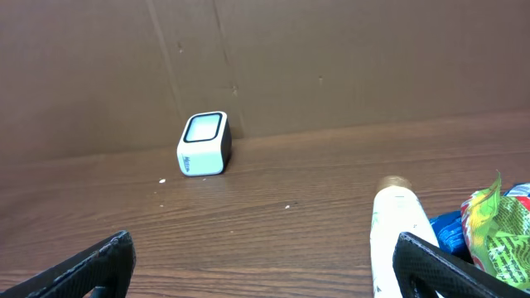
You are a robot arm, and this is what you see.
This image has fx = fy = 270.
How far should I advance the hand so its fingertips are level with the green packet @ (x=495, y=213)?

4.4 inches

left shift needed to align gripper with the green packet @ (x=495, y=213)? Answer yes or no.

no

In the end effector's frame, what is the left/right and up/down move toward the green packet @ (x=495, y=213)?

right by 7.8 inches, down by 2.9 inches

